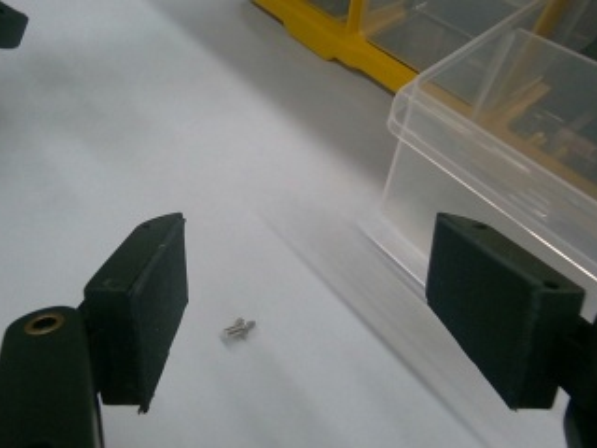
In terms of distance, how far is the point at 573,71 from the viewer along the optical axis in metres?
0.17

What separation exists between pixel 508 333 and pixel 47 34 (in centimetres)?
40.3

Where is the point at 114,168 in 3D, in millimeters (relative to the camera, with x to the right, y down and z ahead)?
(-118, -35, 251)

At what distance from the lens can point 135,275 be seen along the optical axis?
0.07 meters

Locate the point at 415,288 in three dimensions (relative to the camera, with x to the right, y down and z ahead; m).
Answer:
(0.060, 0.034, 0.216)

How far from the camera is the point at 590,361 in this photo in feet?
0.22

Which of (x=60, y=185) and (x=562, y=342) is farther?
(x=60, y=185)

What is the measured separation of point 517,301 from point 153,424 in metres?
0.16

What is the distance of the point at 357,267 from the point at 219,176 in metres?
0.10

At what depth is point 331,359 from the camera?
192mm

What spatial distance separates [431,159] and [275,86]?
0.616ft

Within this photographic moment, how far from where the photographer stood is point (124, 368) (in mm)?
68

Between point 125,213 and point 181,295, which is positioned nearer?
point 181,295

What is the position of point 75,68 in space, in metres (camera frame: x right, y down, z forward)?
(-0.177, -0.124, 0.307)

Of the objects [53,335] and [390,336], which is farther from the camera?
[390,336]

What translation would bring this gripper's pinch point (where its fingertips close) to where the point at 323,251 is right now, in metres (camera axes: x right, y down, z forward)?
(0.013, 0.009, 0.113)

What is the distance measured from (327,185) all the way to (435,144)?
0.11 m

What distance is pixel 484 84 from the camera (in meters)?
0.20

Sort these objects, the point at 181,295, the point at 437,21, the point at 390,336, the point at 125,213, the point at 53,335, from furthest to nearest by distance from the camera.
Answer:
1. the point at 437,21
2. the point at 125,213
3. the point at 390,336
4. the point at 181,295
5. the point at 53,335

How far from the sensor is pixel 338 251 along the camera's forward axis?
22.6cm

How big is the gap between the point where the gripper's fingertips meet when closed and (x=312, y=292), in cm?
10.3

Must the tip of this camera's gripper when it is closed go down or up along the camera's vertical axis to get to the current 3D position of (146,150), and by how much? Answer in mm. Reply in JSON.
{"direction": "up", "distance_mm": 55}

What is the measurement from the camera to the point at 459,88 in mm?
181

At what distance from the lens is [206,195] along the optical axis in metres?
0.24

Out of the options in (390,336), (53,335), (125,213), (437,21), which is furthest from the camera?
(437,21)

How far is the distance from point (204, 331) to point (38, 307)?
86mm

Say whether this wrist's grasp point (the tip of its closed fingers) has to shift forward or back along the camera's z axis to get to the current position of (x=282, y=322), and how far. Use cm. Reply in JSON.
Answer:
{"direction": "forward", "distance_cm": 8.8}
